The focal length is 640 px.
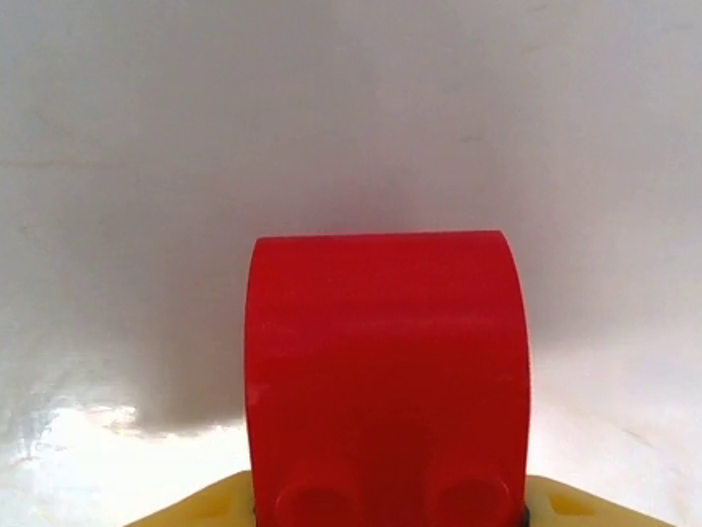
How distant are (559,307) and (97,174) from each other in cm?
8.0

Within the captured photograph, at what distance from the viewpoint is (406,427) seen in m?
0.070

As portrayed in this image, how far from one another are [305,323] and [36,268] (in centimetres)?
4.9

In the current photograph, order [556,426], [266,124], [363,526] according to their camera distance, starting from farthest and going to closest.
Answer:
[556,426]
[266,124]
[363,526]

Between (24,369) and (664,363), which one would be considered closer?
(24,369)

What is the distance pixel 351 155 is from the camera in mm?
98

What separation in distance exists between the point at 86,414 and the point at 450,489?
6.3 centimetres

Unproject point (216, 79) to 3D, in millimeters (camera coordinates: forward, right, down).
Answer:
(91, -19, -26)

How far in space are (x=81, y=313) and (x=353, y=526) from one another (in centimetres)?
5.4

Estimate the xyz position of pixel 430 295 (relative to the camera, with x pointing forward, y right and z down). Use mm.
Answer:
(72, 9, 4)

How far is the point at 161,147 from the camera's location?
0.093 m

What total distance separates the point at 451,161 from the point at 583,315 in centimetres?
4.0

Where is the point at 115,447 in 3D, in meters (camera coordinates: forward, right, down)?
(0.106, -0.039, 0.030)

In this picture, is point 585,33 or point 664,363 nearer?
point 585,33

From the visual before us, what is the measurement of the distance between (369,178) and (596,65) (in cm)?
4.1

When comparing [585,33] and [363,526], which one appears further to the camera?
[585,33]

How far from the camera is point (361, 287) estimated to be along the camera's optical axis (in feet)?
0.239

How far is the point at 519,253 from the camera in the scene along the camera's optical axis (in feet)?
0.356

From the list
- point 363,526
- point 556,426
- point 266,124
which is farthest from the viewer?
point 556,426

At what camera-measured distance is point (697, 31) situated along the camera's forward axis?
102 mm

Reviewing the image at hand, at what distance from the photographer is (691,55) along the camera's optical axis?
10.3cm

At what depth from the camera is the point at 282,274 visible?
75 millimetres

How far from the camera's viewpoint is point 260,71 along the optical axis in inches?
3.62
